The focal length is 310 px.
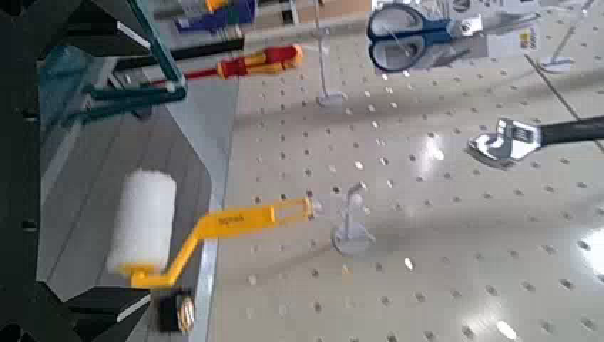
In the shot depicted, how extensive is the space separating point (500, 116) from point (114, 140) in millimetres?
651

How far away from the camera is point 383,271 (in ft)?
0.895

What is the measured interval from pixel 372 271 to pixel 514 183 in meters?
0.168

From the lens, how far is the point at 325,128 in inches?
15.10

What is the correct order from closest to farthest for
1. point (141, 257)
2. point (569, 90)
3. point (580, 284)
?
1. point (141, 257)
2. point (580, 284)
3. point (569, 90)

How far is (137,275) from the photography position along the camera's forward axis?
22.4 centimetres

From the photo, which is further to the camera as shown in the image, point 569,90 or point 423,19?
point 569,90

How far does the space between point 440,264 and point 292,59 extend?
0.845ft

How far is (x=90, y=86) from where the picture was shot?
0.326 metres

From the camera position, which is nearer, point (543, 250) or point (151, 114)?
point (543, 250)

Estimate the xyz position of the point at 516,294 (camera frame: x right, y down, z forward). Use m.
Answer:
(0.172, 0.098, 0.246)

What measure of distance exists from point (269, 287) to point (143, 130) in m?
0.572

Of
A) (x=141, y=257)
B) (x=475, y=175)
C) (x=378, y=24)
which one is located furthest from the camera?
(x=378, y=24)

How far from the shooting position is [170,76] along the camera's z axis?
0.953ft

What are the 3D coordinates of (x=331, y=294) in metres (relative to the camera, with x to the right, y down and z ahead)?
(0.024, 0.106, 0.269)

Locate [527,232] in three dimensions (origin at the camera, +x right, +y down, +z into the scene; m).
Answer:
(0.200, 0.054, 0.272)

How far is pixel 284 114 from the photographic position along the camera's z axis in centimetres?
41.1

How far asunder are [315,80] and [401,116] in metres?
0.137

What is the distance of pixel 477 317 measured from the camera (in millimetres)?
241

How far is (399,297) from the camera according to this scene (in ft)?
0.849

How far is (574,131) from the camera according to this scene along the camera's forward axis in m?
0.221

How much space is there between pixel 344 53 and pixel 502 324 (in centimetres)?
39.1

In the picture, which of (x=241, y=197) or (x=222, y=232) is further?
(x=241, y=197)
